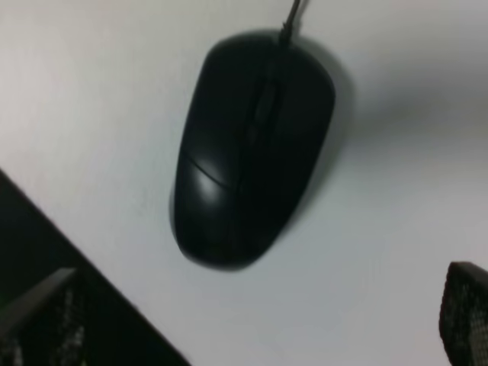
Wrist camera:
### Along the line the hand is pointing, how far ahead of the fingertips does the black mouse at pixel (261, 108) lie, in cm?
Around 7.9 cm forward.

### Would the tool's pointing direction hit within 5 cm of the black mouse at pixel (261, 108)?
yes

